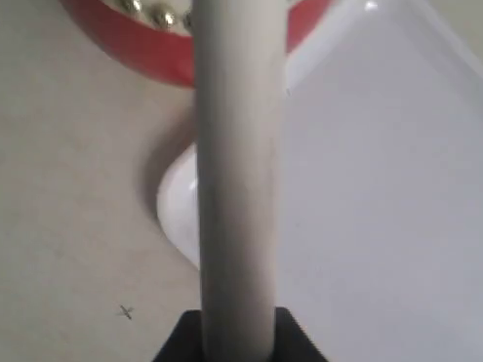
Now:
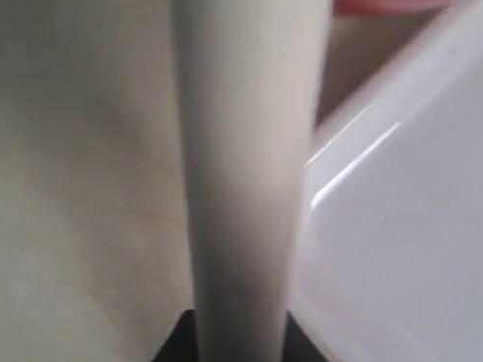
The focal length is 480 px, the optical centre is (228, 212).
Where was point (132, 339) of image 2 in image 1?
[84, 279]
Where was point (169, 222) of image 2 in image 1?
[109, 204]
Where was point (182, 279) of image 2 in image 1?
[117, 239]
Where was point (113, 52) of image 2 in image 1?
[78, 106]
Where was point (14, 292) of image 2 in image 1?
[5, 252]
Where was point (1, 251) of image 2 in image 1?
out of view
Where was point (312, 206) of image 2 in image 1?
[193, 192]
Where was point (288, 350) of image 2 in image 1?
on the gripper
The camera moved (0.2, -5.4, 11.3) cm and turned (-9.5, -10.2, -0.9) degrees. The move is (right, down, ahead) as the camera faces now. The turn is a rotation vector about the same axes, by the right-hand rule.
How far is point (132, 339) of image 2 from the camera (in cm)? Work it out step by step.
Match in image 1: (84, 279)
Lens distortion: small
Corrected for the turn = (84, 279) rotated by (9.5, 10.2, 0.9) degrees = (174, 196)
Shift in y = 196 - 339 = -143 px
Pixels from centre = 196 - 212 = -16 px
Depth = (focal length · move down - pixels from centre · move ahead) / shift = (480 · (-5.4) - (-16) · 11.3) / (-143) = (-2592 - (-180.8)) / (-143) = -2411.2 / (-143) = 16.9 cm
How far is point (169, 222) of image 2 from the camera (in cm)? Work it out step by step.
Match in image 1: (109, 204)
Lens distortion: small
Corrected for the turn = (109, 204) rotated by (9.5, 10.2, 0.9) degrees = (196, 123)
Shift in y = 123 - 222 = -99 px
Pixels from centre = 123 - 212 = -89 px
Depth = (focal length · move down - pixels from centre · move ahead) / shift = (480 · (-5.4) - (-89) · 11.3) / (-99) = (-2592 - (-1005.7)) / (-99) = -1586.3 / (-99) = 16.0 cm
